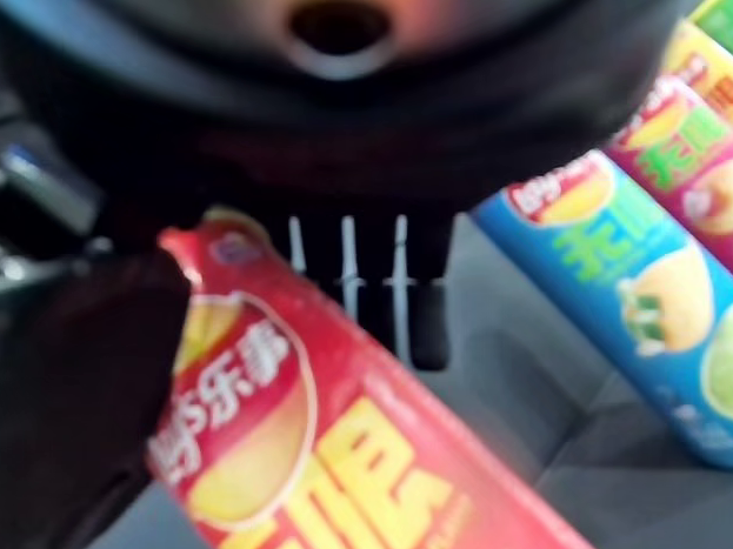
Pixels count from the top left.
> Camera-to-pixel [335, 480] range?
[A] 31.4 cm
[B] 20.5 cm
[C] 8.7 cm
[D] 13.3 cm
[C]
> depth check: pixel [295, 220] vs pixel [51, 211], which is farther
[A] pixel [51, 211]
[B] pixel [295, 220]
[B]
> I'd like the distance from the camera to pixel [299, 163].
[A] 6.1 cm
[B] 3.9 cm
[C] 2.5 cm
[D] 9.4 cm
[A]
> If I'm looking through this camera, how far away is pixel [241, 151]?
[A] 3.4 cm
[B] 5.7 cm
[B]
